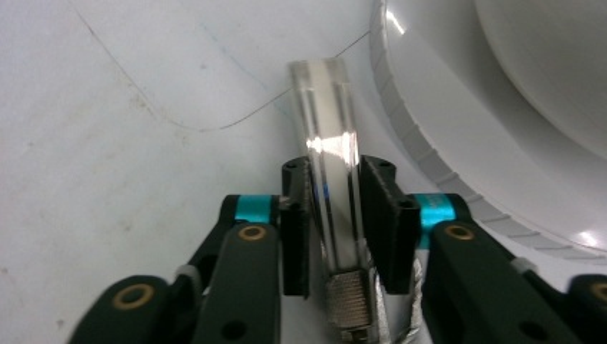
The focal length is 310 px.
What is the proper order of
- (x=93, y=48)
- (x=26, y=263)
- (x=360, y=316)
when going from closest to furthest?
(x=360, y=316)
(x=26, y=263)
(x=93, y=48)

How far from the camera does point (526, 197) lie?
0.10 m

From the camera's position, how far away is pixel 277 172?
0.373 feet

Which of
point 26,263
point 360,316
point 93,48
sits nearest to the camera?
point 360,316

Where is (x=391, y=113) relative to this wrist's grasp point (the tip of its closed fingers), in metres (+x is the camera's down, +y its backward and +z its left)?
(-0.028, -0.004, -0.024)

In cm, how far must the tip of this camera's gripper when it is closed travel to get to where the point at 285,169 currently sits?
2.9

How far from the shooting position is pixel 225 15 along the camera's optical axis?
130 millimetres

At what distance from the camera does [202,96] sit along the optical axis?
0.12 meters

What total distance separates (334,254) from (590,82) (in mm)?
70

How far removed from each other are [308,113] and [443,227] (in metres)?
0.05

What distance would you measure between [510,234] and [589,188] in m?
0.03

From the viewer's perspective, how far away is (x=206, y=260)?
2.77 inches

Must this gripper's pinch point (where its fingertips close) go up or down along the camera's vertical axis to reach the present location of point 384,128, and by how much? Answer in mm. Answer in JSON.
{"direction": "up", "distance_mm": 23}

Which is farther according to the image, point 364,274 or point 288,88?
point 288,88

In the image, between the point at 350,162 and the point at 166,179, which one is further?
the point at 166,179

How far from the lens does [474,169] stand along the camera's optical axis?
0.334 ft

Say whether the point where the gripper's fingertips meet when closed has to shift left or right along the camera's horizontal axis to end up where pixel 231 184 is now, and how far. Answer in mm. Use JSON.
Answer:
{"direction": "left", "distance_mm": 35}

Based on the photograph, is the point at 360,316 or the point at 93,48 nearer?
the point at 360,316

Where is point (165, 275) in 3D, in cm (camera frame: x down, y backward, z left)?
(3.5, -10.4, 4.6)

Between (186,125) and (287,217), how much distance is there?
0.218 ft

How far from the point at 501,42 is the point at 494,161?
38mm

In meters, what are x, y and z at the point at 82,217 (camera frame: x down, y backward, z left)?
(0.016, -0.109, 0.078)

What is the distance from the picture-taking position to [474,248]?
0.06 metres

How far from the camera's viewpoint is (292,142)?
0.12m

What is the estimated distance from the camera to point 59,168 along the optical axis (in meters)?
0.11

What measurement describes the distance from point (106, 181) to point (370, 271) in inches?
3.79

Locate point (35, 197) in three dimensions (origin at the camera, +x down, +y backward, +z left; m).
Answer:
(0.009, -0.110, 0.096)
